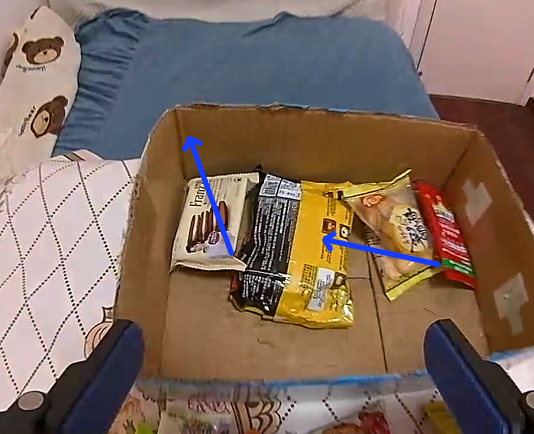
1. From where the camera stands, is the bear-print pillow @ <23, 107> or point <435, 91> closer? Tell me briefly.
the bear-print pillow @ <23, 107>
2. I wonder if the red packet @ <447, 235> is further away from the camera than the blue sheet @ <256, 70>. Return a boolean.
false
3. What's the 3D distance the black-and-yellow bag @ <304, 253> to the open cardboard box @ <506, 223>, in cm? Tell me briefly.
About 20.5 cm, straight-line.
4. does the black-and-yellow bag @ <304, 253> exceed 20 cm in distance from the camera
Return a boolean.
true
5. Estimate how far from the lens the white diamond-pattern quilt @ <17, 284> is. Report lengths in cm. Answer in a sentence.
Its depth is about 35.9 cm.
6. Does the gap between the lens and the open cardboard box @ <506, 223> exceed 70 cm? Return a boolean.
false
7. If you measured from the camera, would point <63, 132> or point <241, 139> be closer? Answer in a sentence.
That's point <241, 139>.
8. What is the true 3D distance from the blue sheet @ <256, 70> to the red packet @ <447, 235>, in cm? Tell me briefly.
Around 98.4 cm, point to point.
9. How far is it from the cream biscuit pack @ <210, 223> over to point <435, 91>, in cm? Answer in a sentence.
I'd say 197.3 cm.
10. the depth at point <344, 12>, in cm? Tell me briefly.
Close to 142.0 cm.
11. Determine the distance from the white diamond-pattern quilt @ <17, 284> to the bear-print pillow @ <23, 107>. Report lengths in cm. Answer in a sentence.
I'd say 92.9 cm.
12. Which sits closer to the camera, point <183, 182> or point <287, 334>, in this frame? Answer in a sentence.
That's point <287, 334>.
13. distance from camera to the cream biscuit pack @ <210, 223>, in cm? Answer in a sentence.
Its depth is about 35.8 cm.
